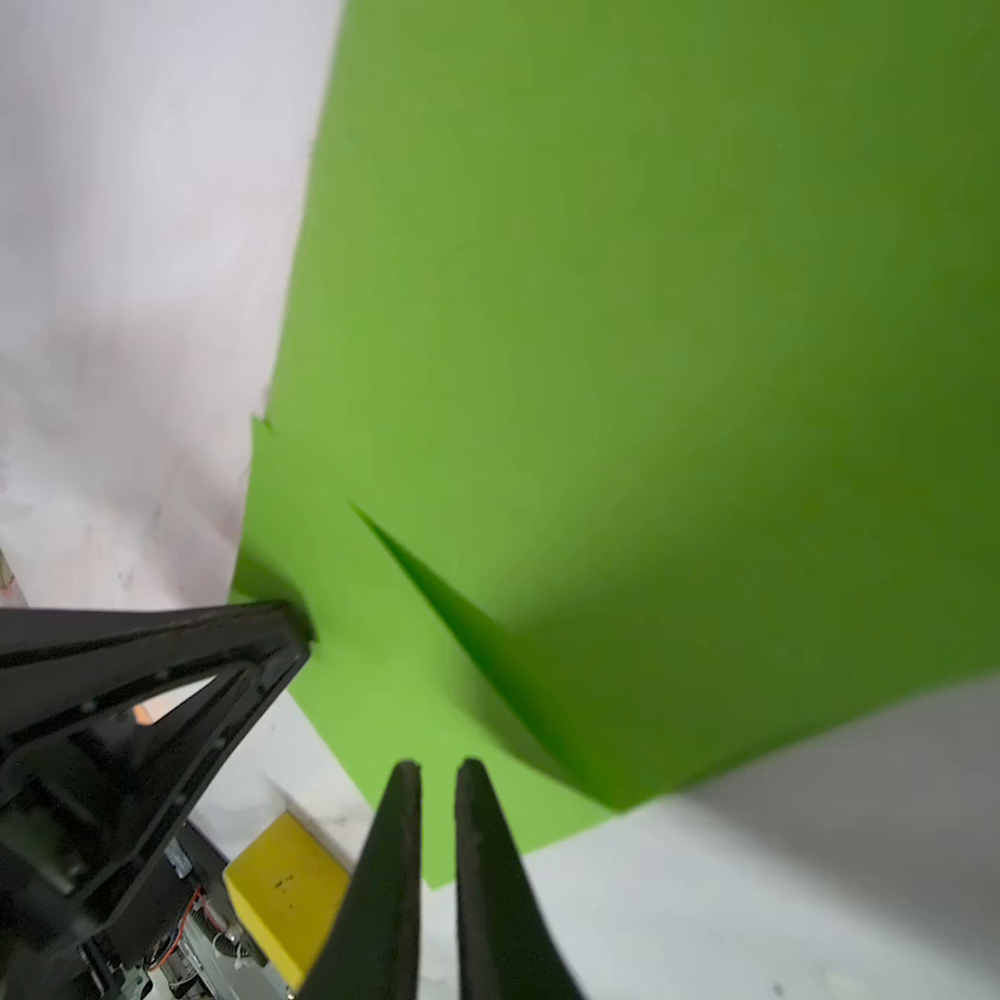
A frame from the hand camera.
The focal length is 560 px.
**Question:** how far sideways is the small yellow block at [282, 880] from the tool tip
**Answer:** Measured left/right from the fingertips, the small yellow block at [282, 880] sits 5.3 cm left.

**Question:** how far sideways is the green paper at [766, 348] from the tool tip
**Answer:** Measured left/right from the fingertips, the green paper at [766, 348] sits 3.5 cm right.

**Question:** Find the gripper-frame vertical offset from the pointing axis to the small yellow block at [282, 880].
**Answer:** The TCP, moving up or down in gripper coordinates to center on the small yellow block at [282, 880], needs to go 12.8 cm down.

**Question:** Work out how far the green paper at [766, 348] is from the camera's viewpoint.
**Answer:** Seen from the camera, the green paper at [766, 348] lies at a depth of 5.7 cm.

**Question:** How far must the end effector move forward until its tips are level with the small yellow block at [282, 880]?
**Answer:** Ignoring sideways offset, the small yellow block at [282, 880] is ahead of the fingertips along the approach axis by 5.8 cm.

